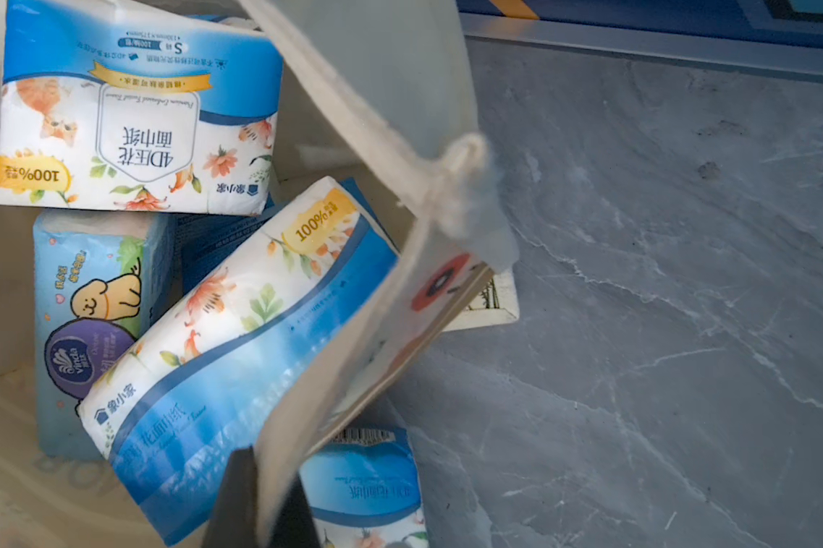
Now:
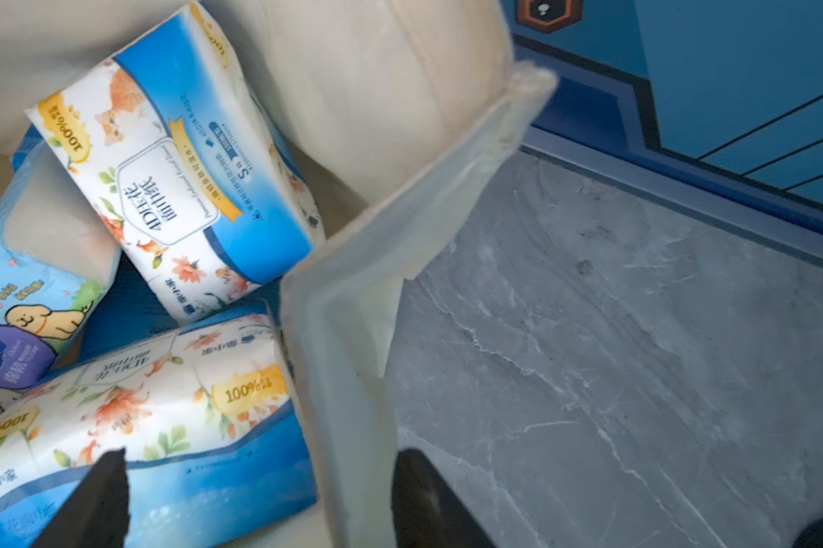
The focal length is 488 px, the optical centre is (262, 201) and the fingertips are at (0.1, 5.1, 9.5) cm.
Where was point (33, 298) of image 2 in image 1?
[85, 275]
